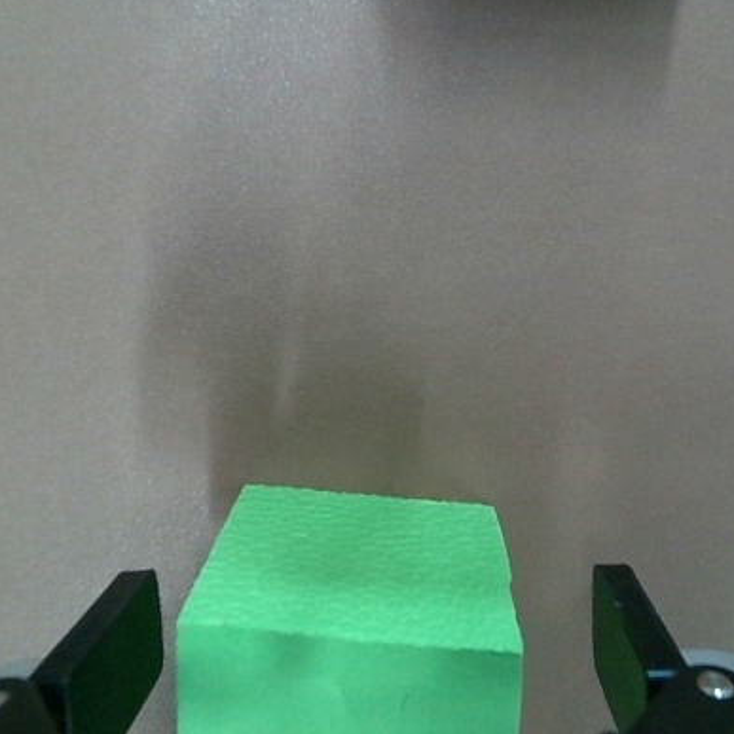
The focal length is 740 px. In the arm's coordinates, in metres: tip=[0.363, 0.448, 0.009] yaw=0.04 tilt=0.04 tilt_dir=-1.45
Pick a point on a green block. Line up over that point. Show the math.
Green block: at (348, 626)
Where the gripper would land: (377, 579)
Gap right in the picture ≈ -0.001 m
Gap up in the picture ≈ 0.017 m (measured in the arm's xy plane; from this camera angle, the point appears below the landing spot)
Picture right, in the arm's axes = (cos(yaw), sin(yaw)) = (cos(0.04), sin(0.04)) = (0.999, 0.040)
Picture up, in the arm's axes = (-sin(yaw), cos(yaw)) = (-0.040, 0.999)
Move = gap right × picture right + gap up × picture up = -0.001 × (0.999, 0.040) + 0.017 × (-0.040, 0.999) = (-0.002, 0.017) m
Target = tip + move = (0.363, 0.448) + (-0.002, 0.017) = (0.361, 0.465) m
Distance to move = √((-0.002)² + 0.017²) = 0.017 m
Lined up before the move (within 0.02 m)? 0.017 < 0.02, so yes
